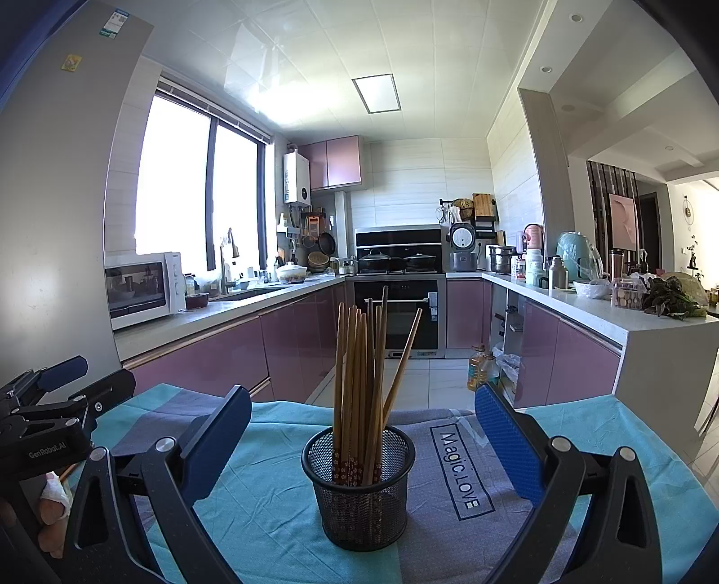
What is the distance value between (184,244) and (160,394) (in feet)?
4.25

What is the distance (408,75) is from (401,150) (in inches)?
45.81

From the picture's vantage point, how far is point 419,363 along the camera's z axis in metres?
2.30

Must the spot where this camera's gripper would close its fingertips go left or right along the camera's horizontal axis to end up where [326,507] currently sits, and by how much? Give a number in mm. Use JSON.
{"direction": "left", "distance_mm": 28}

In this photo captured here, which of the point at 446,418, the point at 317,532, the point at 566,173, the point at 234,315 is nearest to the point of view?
the point at 317,532

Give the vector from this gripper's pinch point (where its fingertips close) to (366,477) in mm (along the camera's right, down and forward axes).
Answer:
(3, 94, 60)

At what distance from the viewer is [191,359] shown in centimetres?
76.3

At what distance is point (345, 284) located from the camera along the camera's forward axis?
2425 millimetres

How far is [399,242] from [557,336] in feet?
6.45

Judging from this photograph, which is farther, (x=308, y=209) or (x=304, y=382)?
(x=308, y=209)

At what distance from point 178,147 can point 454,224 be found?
7.746 feet

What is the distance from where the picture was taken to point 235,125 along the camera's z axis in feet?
5.29

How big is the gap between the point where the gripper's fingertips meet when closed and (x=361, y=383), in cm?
10.6

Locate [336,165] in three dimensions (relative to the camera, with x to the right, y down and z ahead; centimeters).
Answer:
(-24.6, -142.9, 244.9)

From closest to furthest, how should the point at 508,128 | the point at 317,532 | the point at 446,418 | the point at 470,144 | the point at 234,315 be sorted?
the point at 317,532 → the point at 446,418 → the point at 234,315 → the point at 508,128 → the point at 470,144

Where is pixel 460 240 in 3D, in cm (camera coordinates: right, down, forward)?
(91.8, -65.6, 239.5)

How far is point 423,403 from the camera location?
1666mm

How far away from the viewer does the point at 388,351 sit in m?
2.45

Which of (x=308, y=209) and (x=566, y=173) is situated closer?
(x=566, y=173)

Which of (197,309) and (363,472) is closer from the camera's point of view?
(363,472)

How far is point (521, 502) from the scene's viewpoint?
7.10 inches

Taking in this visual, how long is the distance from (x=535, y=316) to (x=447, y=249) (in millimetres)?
1647

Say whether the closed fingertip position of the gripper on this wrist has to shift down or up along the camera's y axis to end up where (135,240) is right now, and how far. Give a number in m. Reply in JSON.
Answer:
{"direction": "up", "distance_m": 0.373}

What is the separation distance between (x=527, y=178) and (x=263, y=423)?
2.01 metres

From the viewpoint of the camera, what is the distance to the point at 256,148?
6.760ft

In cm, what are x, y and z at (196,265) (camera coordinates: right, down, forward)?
(-105.1, -29.1, 152.5)

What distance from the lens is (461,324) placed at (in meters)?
2.24
